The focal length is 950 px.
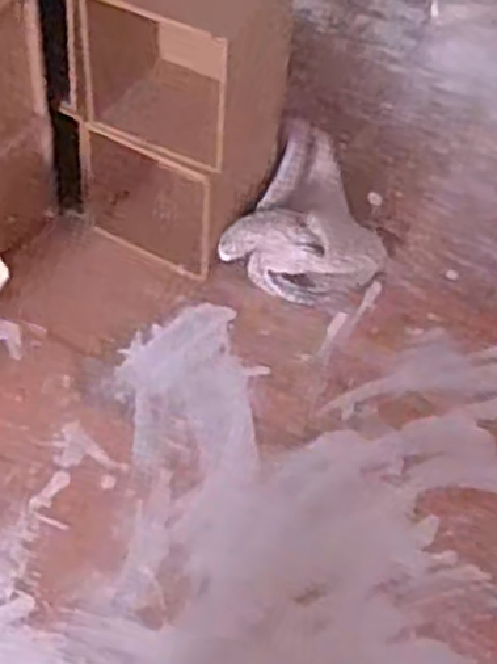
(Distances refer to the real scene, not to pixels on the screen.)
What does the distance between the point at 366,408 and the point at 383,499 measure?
0.07 m

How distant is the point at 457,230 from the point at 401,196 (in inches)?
2.40

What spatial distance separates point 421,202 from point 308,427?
0.877ft

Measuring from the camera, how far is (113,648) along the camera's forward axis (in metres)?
0.56

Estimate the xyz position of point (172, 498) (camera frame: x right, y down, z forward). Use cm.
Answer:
(-5.0, 11.0, 63.1)

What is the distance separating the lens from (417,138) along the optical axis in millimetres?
889

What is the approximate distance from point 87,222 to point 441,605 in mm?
416

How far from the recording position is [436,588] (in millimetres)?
604

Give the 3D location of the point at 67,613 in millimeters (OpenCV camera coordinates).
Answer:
(-110, 171, 578)

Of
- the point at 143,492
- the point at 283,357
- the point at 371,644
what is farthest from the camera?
the point at 283,357

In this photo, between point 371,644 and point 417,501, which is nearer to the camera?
point 371,644

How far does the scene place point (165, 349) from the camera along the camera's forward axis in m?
0.71

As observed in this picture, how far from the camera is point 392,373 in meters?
0.71

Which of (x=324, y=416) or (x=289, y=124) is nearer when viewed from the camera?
(x=324, y=416)

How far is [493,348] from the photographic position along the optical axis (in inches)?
28.73

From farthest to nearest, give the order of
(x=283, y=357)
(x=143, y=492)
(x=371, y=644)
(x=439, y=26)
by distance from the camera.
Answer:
(x=439, y=26) > (x=283, y=357) > (x=143, y=492) > (x=371, y=644)

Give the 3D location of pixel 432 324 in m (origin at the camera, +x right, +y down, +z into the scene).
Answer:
(0.144, -0.006, 0.741)

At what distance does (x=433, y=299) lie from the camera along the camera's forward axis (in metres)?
0.76

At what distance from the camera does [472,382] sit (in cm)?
71.0

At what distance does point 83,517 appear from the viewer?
2.044ft

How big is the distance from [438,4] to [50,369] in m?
0.60

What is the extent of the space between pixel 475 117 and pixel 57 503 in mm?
555

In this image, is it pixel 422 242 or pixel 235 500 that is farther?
pixel 422 242
